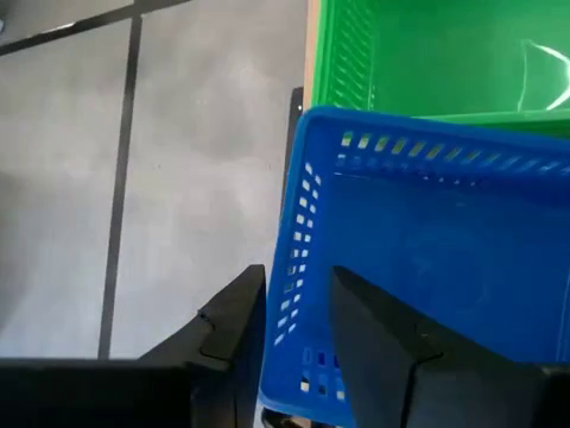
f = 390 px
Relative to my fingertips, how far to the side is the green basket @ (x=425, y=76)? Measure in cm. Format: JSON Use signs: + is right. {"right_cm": 9.0}
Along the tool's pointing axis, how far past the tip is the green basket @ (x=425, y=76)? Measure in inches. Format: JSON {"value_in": 6.5}
